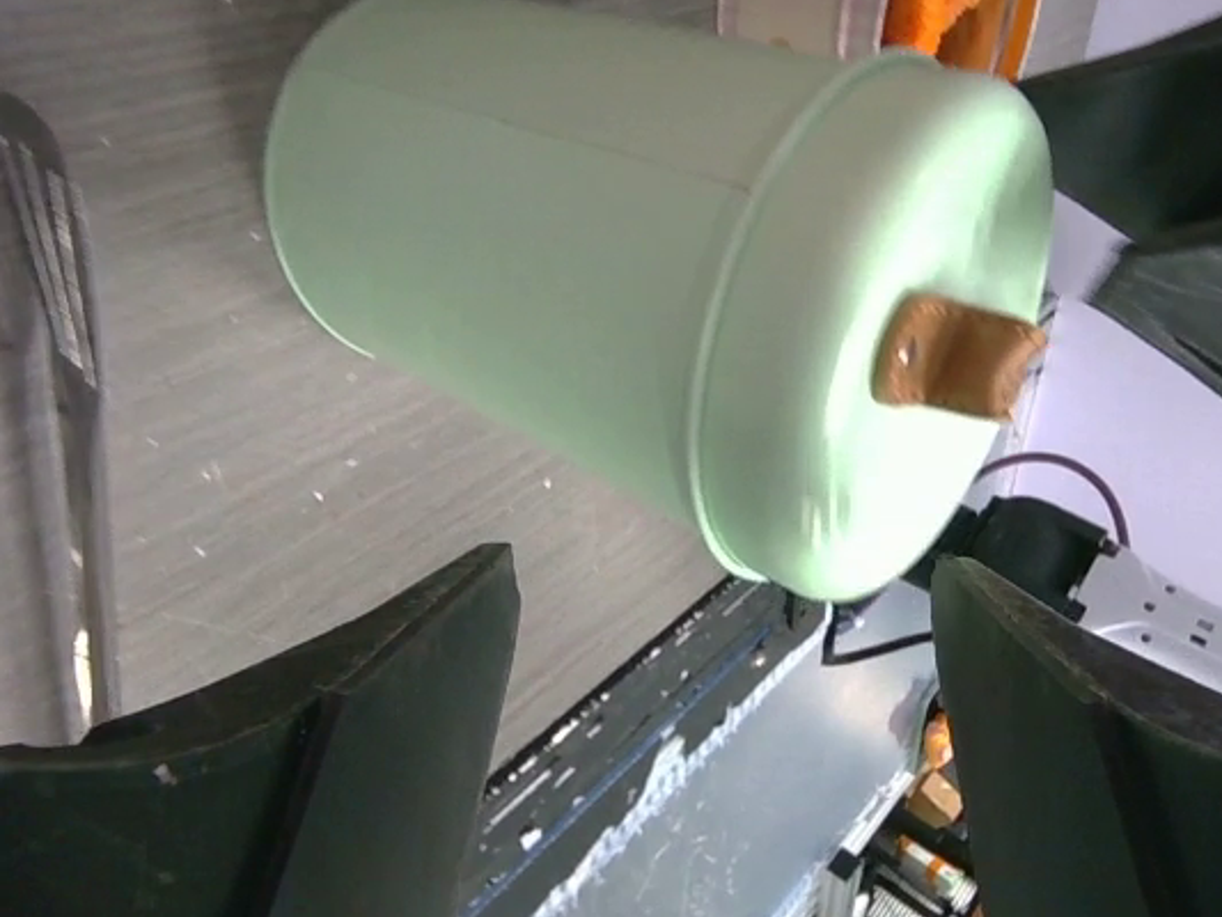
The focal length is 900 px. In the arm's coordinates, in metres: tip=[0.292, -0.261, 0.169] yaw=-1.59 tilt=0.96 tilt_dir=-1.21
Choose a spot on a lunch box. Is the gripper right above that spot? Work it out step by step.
Lunch box: pixel (620, 276)
Where the gripper would land: (241, 328)
Offset right in the image: about 0.010 m
Offset up in the image: about 0.040 m
Image right, in the arm's axes = (cos(yaw), sin(yaw)) = (cos(-1.59), sin(-1.59)) = (-0.019, -1.000)
Image up, in the arm's axes = (-sin(yaw), cos(yaw)) = (1.000, -0.019)
Move = offset right * image right + offset up * image up = 0.010 * (-0.019, -1.000) + 0.040 * (1.000, -0.019) = (0.040, -0.011) m
Target = tip + move = (0.292, -0.261) + (0.040, -0.011) = (0.332, -0.272) m
Length of the move = sqrt(0.040^2 + (-0.011)^2) = 0.041 m
Lined up (within 0.02 m)? 0.041 >= 0.02, so no
